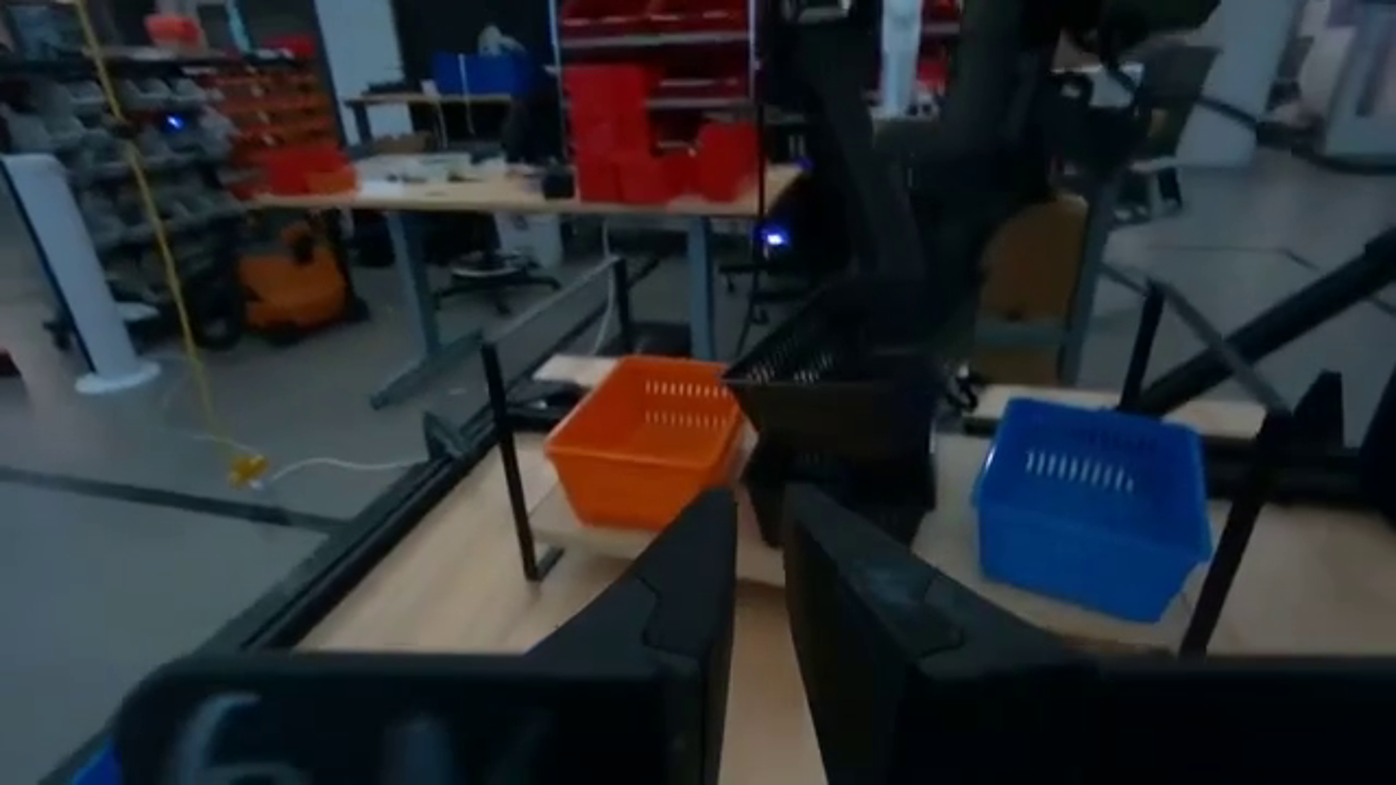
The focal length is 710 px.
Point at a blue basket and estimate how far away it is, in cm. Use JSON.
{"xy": [1087, 491], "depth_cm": 48.9}
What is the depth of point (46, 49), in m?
2.951
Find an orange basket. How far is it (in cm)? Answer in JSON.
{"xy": [646, 424], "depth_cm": 57.4}
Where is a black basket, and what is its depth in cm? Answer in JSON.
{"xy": [851, 395], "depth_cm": 37.6}
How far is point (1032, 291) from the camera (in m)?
2.284
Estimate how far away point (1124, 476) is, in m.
0.485
